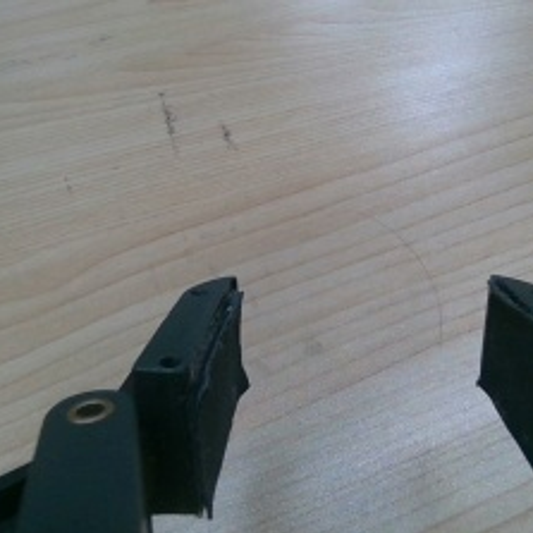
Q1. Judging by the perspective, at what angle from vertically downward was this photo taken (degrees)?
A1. 37°

